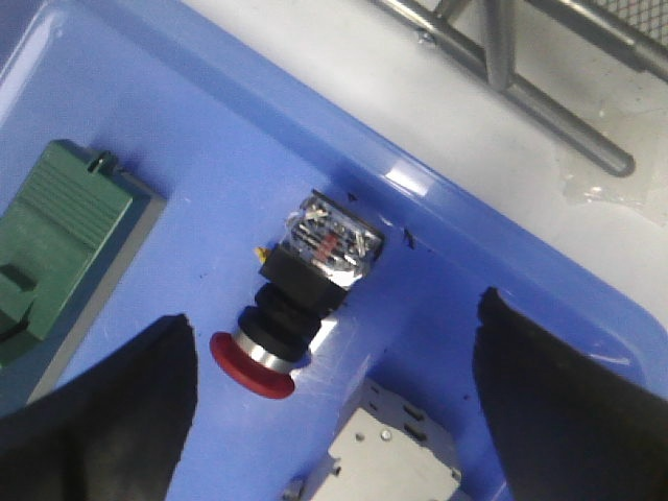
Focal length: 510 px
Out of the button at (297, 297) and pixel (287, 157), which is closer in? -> The button at (297, 297)
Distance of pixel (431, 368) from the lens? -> 21.8 centimetres
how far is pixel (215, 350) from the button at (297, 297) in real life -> 3.7 centimetres
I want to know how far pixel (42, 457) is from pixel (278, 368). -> 13.5 centimetres
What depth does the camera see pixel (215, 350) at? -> 19.6 centimetres
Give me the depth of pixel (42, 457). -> 6.3 centimetres
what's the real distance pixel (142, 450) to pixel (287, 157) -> 15.6 centimetres
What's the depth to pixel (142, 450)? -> 8.7 centimetres
